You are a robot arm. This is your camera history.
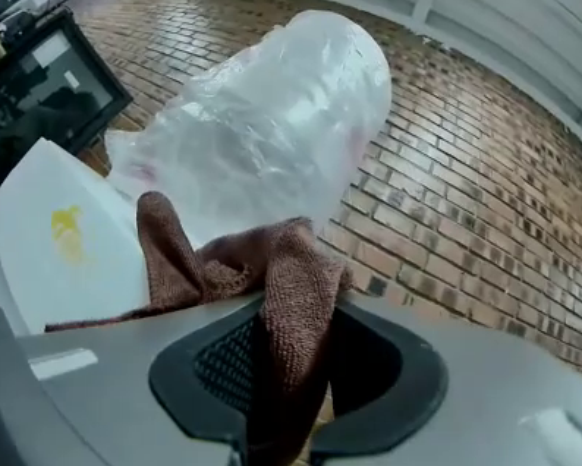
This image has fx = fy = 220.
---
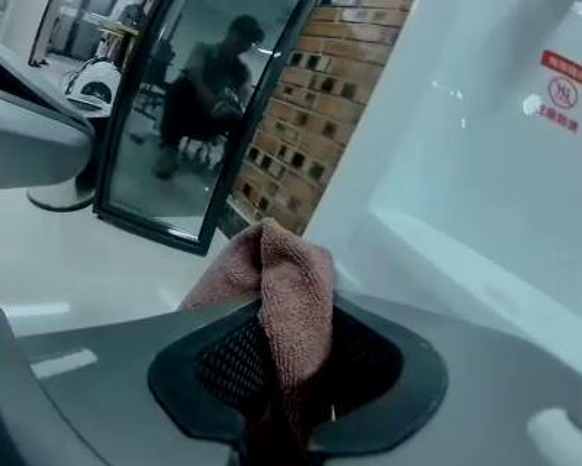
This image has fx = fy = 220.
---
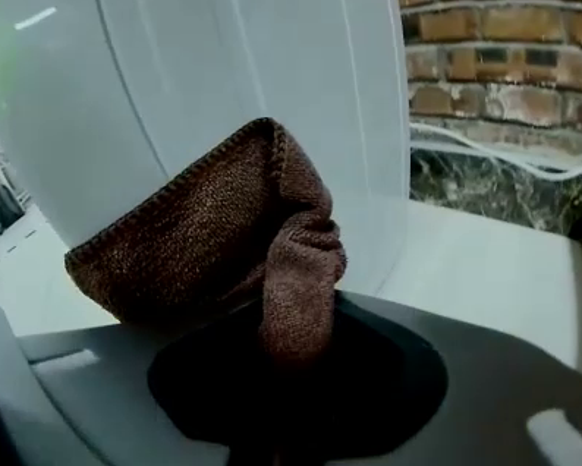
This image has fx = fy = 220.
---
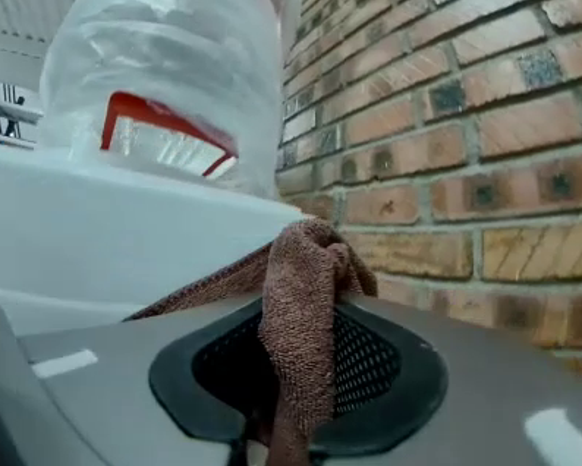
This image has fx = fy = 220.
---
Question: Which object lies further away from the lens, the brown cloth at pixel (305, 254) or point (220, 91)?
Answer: point (220, 91)

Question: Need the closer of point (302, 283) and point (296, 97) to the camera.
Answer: point (302, 283)

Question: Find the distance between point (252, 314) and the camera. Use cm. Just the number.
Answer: 8.7

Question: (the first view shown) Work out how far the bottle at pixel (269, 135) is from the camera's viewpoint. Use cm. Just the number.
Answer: 19.1

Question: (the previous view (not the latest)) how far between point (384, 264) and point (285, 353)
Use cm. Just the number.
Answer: 23.7

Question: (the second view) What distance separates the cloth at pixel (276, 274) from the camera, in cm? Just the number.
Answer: 9.8

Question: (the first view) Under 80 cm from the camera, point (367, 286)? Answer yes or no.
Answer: Yes

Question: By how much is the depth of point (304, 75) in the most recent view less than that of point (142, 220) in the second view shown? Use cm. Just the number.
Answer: 18.7

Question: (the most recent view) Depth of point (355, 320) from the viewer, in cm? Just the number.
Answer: 8.0

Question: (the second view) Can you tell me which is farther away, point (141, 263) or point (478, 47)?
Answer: point (141, 263)

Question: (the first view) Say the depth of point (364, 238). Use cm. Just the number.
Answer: 55.5

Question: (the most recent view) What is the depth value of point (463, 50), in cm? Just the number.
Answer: 16.0

